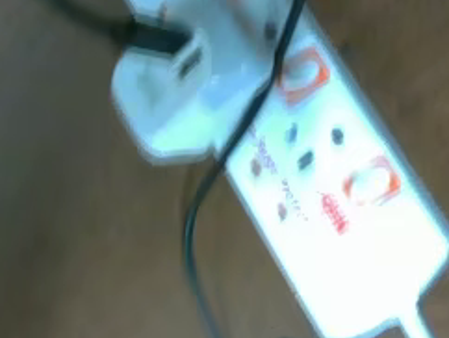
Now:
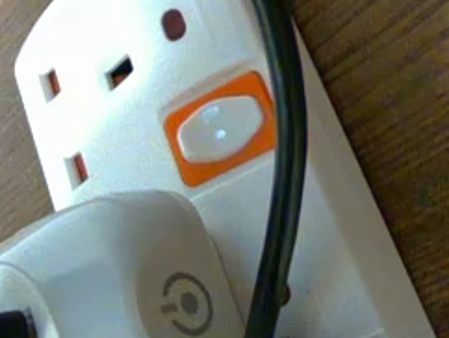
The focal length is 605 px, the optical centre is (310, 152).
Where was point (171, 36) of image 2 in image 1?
out of view
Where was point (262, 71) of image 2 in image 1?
out of view
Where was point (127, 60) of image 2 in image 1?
out of view
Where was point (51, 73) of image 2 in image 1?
out of view
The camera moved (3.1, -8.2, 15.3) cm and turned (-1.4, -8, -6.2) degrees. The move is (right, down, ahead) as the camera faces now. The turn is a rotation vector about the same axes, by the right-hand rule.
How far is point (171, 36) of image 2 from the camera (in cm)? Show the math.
Same point in image 1: out of view, so can't triangulate
Depth ≈ 12.2 cm
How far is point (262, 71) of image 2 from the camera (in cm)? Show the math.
Same point in image 1: out of view, so can't triangulate
Depth ≈ 11.5 cm
